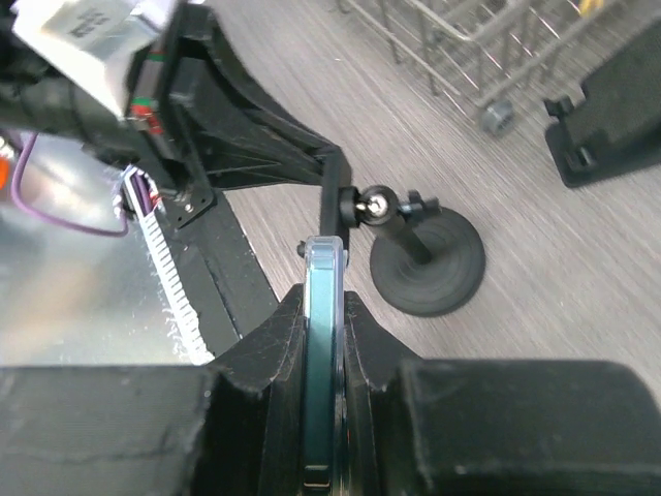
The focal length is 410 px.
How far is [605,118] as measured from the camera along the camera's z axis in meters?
0.314

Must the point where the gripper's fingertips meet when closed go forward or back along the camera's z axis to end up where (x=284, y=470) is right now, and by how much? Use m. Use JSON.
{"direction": "back", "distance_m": 0.079}

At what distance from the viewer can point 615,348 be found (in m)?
0.332

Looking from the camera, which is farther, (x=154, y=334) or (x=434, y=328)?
(x=154, y=334)

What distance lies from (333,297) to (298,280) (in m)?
0.340

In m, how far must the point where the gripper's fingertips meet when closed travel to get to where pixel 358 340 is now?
0.059

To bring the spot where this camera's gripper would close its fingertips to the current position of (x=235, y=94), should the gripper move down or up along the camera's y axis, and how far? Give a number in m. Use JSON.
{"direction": "up", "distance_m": 0.099}

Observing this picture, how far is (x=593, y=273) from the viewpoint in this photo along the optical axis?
0.352 meters

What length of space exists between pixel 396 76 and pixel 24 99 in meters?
0.380

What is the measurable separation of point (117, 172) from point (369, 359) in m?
0.629

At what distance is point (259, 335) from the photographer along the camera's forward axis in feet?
0.311

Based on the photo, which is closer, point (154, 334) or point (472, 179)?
point (472, 179)

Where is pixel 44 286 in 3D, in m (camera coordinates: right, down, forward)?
(-0.424, 0.058, 0.591)

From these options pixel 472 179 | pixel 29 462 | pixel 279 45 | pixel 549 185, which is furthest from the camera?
pixel 279 45

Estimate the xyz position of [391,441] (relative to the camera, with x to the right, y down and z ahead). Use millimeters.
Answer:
(6, 21, 43)

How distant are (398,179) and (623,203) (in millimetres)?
209

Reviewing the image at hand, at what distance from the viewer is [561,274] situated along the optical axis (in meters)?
0.361

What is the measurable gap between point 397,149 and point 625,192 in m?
0.220

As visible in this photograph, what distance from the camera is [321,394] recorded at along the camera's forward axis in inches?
3.91

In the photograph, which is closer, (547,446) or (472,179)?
(547,446)

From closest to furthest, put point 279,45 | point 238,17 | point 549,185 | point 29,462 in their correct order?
point 29,462, point 549,185, point 279,45, point 238,17

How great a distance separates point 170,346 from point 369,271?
10.14 inches

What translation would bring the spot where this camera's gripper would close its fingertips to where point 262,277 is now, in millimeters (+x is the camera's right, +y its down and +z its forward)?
(-77, 16, 317)

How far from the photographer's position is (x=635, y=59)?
0.292 metres

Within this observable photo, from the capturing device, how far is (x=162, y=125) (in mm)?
184

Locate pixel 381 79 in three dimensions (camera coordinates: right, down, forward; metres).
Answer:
(0.059, -0.201, 0.480)

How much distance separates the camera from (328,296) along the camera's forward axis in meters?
0.112
